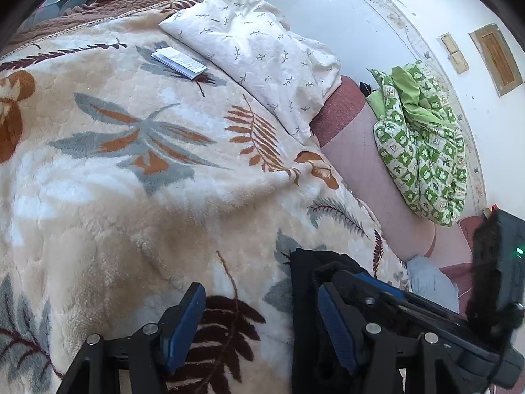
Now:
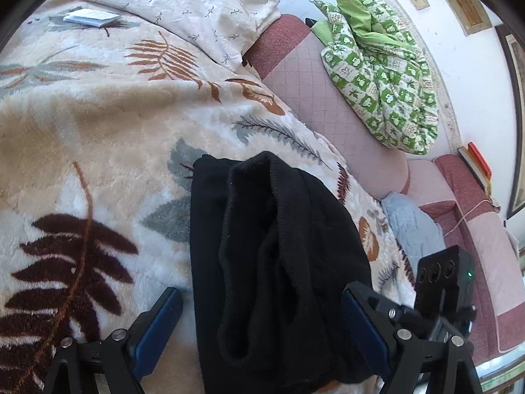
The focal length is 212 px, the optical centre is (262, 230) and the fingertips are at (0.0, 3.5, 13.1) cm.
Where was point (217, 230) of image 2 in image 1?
[313, 309]
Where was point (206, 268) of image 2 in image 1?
[304, 332]
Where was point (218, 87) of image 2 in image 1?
[299, 173]
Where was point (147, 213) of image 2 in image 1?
[265, 292]
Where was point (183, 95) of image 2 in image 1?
[279, 186]
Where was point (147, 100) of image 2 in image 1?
[261, 197]
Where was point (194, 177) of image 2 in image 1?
[291, 265]
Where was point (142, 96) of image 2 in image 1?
[260, 194]
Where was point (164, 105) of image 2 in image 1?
[267, 196]
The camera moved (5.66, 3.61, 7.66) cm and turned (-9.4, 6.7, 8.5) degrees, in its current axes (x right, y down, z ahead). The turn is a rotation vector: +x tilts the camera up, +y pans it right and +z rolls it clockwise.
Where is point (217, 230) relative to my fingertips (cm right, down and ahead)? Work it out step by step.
Match in image 1: (313, 309)
Lens distortion: small
Without the rotation = (313, 309) rotated by (9.4, -6.7, -8.5) degrees = (294, 264)
Parallax in x = 294 - 217 = 77 px
Pixels from centre = 294 - 262 = 32 px
Depth = (focal length * move right - pixels from centre * move ahead) / parallax = (212 * 5.66 - 32 * 7.66) / 77 = (1199.92 - 245.12) / 77 = 954.8 / 77 = 12.4 cm
Right of the camera = (x - centre x) * depth / focal length = (217 - 262) * 12.4 / 212 = -2.6 cm
Down from the camera = (y - centre y) * depth / focal length = (230 - 230) * 12.4 / 212 = 0.0 cm
Offset = (right, down, depth) - fingertips = (-2.6, 0.0, 12.4) - (0.0, 3.5, 13.1) = (-2.6, -3.5, -0.7) cm
Between the fingers? no
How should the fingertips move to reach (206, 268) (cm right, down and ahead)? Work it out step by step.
Match in image 1: (304, 332)
Lens distortion: too large to triangulate
Depth ≈ 11.1 cm
Right of the camera = (x - centre x) * depth / focal length = (206 - 262) * 11.1 / 212 = -2.9 cm
Down from the camera = (y - centre y) * depth / focal length = (268 - 230) * 11.1 / 212 = 2.0 cm
Offset = (right, down, depth) - fingertips = (-2.9, 2.0, 11.1) - (0.0, 3.5, 13.1) = (-2.9, -1.5, -2.0) cm
Between the fingers? no
